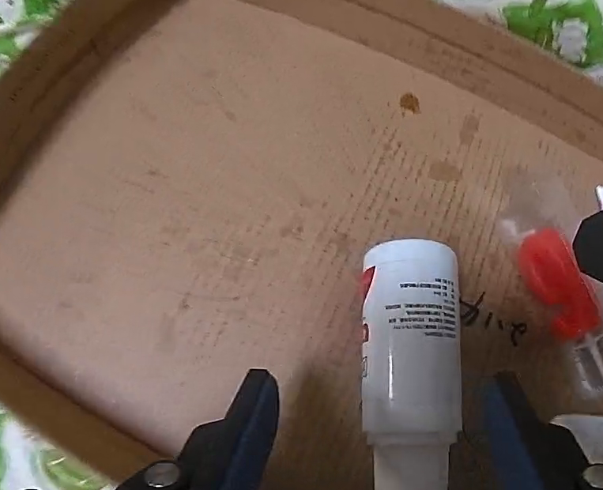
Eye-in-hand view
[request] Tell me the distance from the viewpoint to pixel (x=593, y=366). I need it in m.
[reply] Pixel (x=593, y=366) sits 0.159 m from the camera.
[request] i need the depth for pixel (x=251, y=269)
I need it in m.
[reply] Pixel (x=251, y=269) sits 0.168 m from the camera.
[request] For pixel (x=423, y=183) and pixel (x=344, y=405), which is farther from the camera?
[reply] When pixel (x=423, y=183) and pixel (x=344, y=405) are compared by camera distance, the farther is pixel (x=423, y=183).
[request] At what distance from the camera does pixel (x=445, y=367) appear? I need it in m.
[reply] Relative to the camera, pixel (x=445, y=367) sits at a depth of 0.130 m.
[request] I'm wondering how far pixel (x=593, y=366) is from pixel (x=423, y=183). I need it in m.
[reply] In the real scene, pixel (x=423, y=183) and pixel (x=593, y=366) are separated by 0.100 m, point to point.
